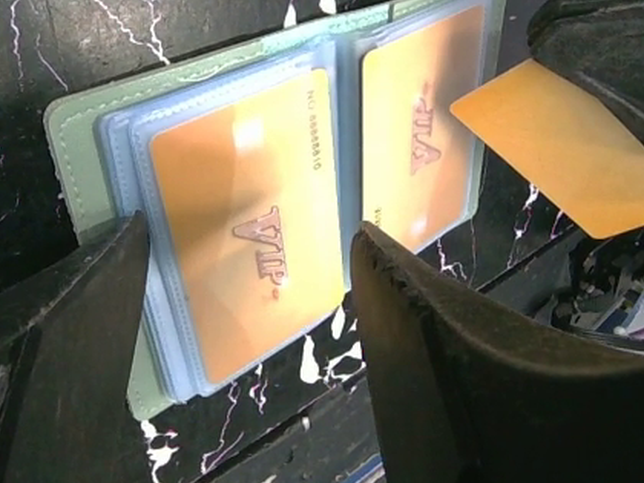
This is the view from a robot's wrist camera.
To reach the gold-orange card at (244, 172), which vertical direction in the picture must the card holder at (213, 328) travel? up
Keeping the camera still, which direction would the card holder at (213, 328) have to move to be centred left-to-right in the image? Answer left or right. right
